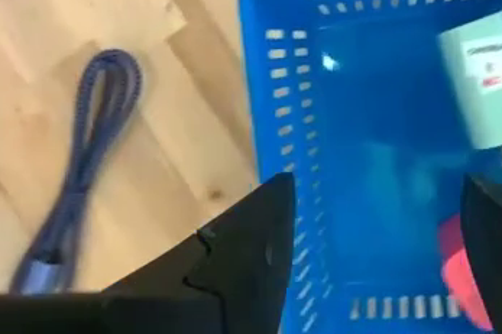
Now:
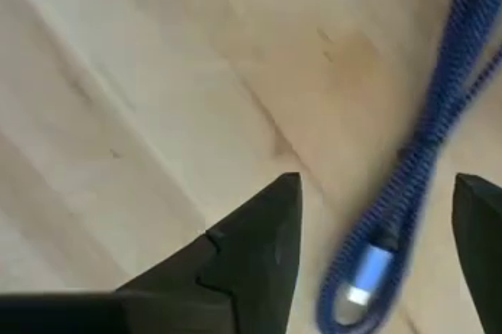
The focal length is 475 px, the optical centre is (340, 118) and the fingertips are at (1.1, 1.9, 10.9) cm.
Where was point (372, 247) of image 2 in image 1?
[37, 262]
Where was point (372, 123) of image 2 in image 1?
[50, 173]
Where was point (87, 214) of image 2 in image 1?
out of view
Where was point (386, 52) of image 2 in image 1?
[58, 125]
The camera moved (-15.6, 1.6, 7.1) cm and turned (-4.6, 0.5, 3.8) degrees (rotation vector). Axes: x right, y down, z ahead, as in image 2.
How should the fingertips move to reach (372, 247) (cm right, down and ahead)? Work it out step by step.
In image 1: (37, 262)
Lens distortion: small
With the camera's turn undone = (37, 262) rotated by (4.6, -0.5, -3.8) degrees = (47, 241)
Disparity in x = 47 - 372 = -325 px
Pixels from centre = 47 - 340 = -293 px
Depth = (focal length * move right - pixels from centre * move ahead) / disparity = (475 * (-15.6) - (-293) * 7.1) / (-325) = (-7410 - (-2080.3)) / (-325) = -5329.7 / (-325) = 16.4 cm
Right of the camera = (x - centre x) * depth / focal length = (372 - 340) * 16.4 / 475 = 1.1 cm
Down from the camera = (y - centre y) * depth / focal length = (247 - 118) * 16.4 / 475 = 4.5 cm
From the fingertips = (right, down, depth) - fingertips = (1.1, 4.5, 16.4) - (1.1, 1.9, 10.9) = (0.0, 2.6, 5.5) cm
If I closed now, would that point be between the fingertips? no
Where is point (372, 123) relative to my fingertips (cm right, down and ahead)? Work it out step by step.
In image 1: (50, 173)
Lens distortion: small
With the camera's turn undone = (50, 173) rotated by (4.6, -0.5, -3.8) degrees = (50, 154)
Disparity in x = 50 - 372 = -322 px
Pixels from centre = 50 - 340 = -290 px
Depth = (focal length * move right - pixels from centre * move ahead) / disparity = (475 * (-15.6) - (-290) * 7.1) / (-322) = (-7410 - (-2059)) / (-322) = -5351 / (-322) = 16.6 cm
Right of the camera = (x - centre x) * depth / focal length = (372 - 340) * 16.6 / 475 = 1.1 cm
Down from the camera = (y - centre y) * depth / focal length = (123 - 118) * 16.6 / 475 = 0.2 cm
From the fingertips = (right, down, depth) - fingertips = (1.1, 0.2, 16.6) - (1.1, 1.9, 10.9) = (0.0, -1.7, 5.7) cm
If I closed now, would that point be between the fingertips? no
